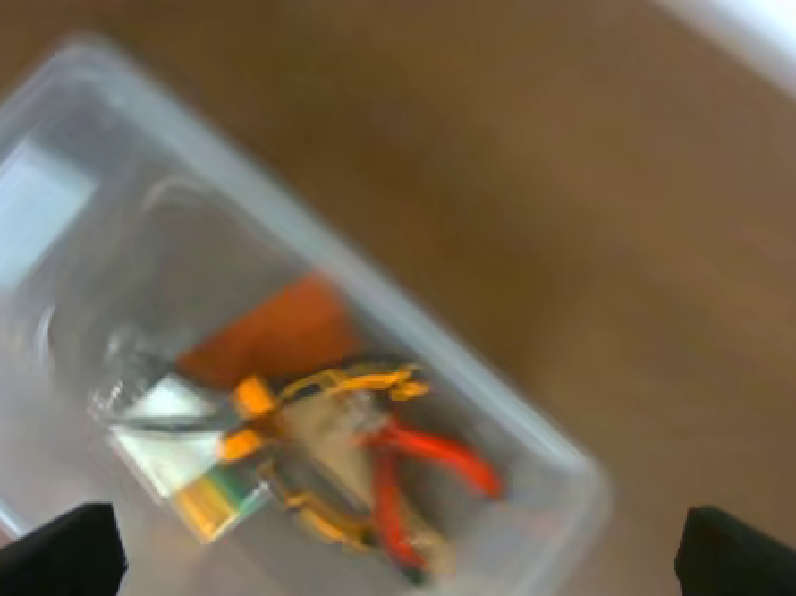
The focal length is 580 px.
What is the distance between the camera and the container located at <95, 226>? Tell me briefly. 14.7 inches, roughly.
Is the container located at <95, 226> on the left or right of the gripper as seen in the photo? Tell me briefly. Hmm, left.
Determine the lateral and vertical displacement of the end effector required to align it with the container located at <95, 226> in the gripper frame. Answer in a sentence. Move the gripper 7.7 inches to the left and 1.1 inches down.
